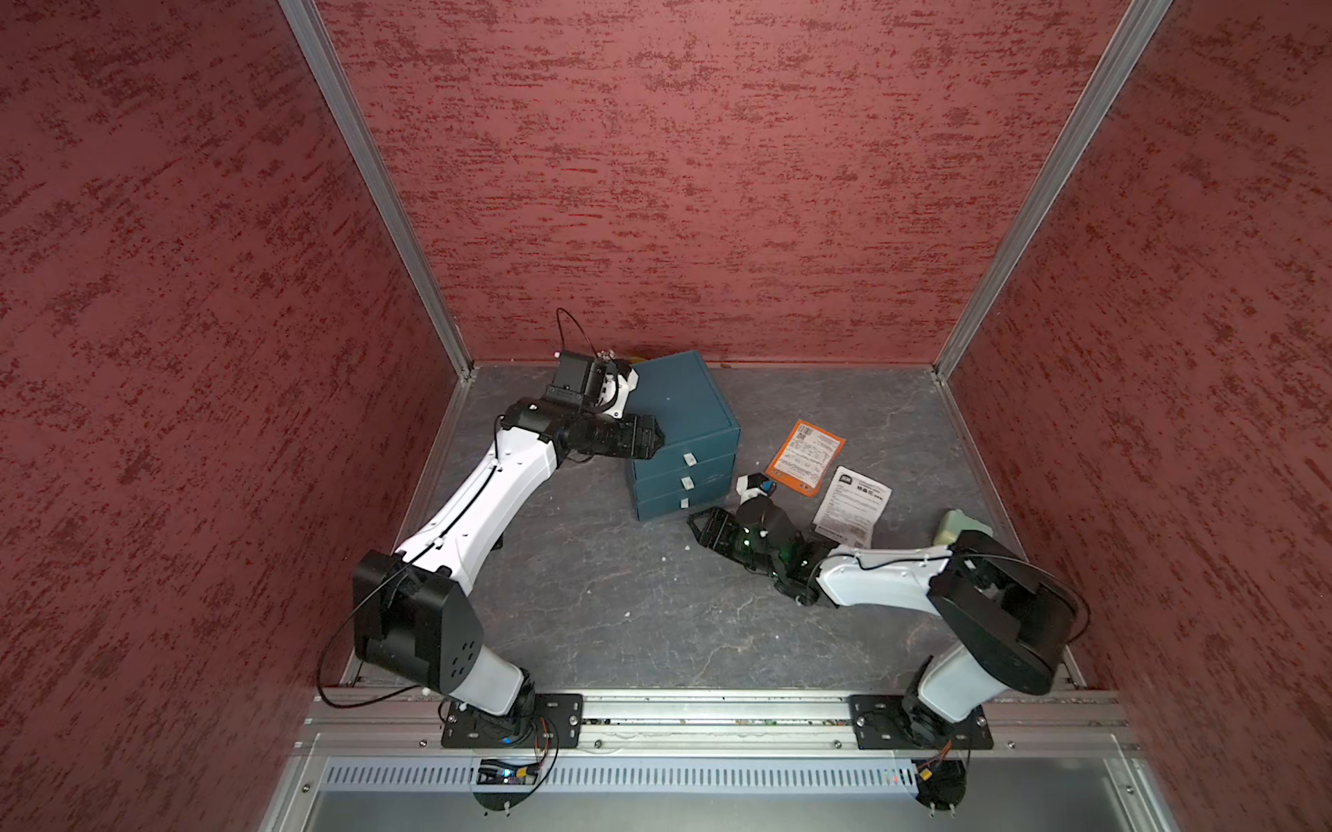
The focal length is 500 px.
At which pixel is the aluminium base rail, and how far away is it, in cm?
(617, 725), 76.6 cm
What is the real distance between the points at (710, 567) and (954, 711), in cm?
41.6
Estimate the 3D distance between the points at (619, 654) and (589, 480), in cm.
34.3
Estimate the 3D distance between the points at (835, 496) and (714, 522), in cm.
32.1
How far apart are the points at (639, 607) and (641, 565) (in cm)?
7.6
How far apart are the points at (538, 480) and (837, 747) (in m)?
0.596
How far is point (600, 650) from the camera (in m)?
0.822
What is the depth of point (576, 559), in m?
0.923
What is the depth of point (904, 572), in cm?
53.7
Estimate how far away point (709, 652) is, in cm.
82.2
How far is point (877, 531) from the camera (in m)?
0.962
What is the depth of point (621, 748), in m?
0.731
